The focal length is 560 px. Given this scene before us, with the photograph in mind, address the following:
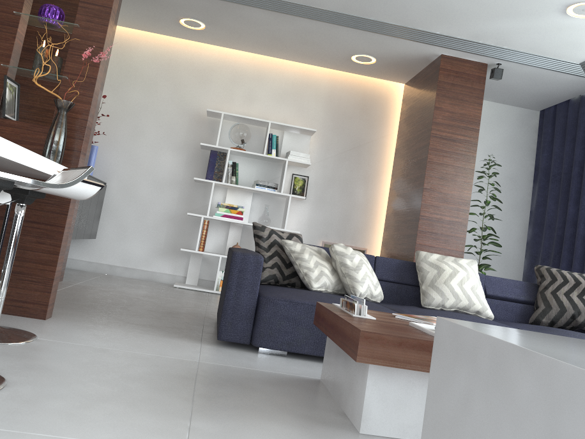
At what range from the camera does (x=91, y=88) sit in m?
2.96

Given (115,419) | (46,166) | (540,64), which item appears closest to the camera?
(115,419)

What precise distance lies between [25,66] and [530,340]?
4346mm

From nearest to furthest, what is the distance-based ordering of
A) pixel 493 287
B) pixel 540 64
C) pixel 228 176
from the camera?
pixel 493 287 → pixel 540 64 → pixel 228 176

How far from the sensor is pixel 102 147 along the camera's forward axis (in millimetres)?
5834

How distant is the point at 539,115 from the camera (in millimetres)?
6362

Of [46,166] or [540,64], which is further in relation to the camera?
[540,64]

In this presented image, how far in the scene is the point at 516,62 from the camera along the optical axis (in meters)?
5.04

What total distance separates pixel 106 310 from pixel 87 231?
2.03 metres

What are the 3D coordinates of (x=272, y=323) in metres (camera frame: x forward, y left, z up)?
(2.96, 0.10, -0.54)

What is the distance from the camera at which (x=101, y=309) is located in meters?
3.53

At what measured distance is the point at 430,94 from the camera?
5276mm

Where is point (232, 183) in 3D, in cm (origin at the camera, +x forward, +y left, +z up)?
(579, 61, 38)

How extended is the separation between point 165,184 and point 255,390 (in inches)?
157

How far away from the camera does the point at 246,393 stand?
85.0 inches

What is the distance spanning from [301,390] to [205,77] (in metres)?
4.38

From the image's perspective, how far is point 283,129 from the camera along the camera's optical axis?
600cm

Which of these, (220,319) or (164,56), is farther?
(164,56)

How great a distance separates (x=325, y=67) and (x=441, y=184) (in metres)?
1.91

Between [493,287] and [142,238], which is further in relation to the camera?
[142,238]

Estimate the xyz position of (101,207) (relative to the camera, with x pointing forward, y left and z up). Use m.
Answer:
(5.74, 1.95, 0.12)

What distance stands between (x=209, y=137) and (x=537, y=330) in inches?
147

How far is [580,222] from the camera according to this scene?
17.5 feet
